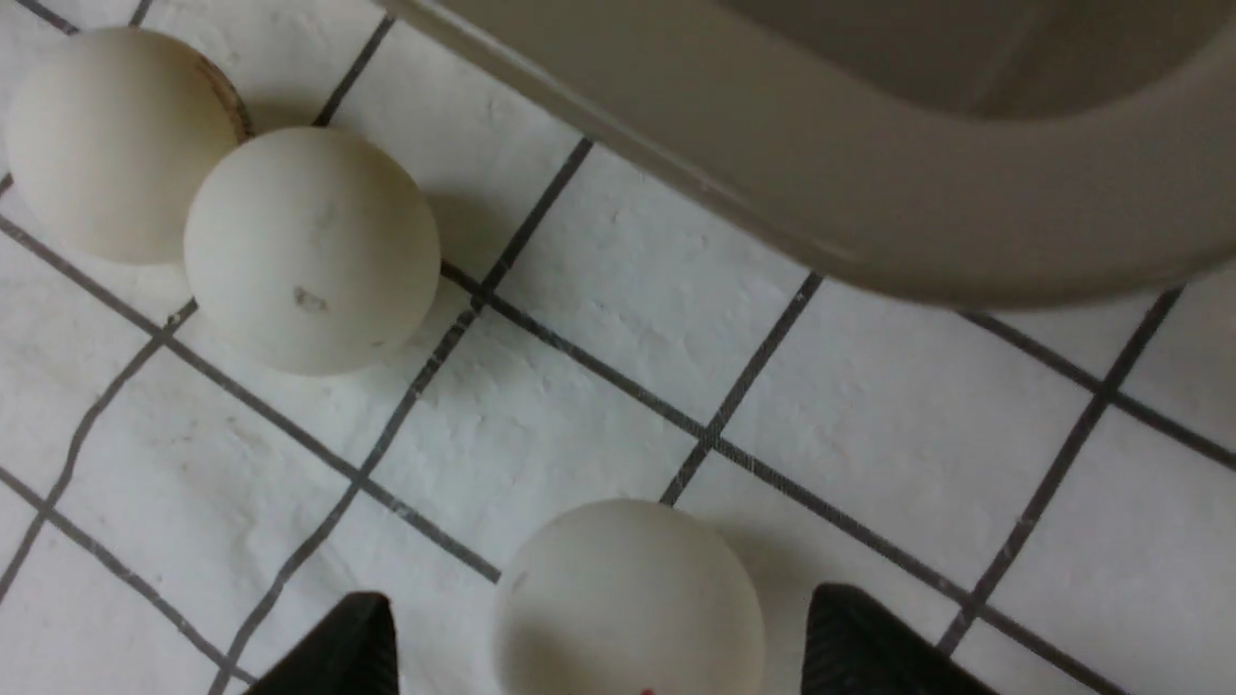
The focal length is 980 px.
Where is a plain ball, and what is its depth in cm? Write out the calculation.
Pixel: (314, 263)
Edge pixels: (185, 251), (438, 251)
Span in the image = 438 - 185 = 253 px
Real span ≈ 4.0 cm
Depth = focal length · real span / span in the image = 980 · 4.0 / 253 = 15.5 cm
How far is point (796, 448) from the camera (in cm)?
16.4
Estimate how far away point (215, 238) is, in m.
0.151
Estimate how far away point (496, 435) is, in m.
0.173
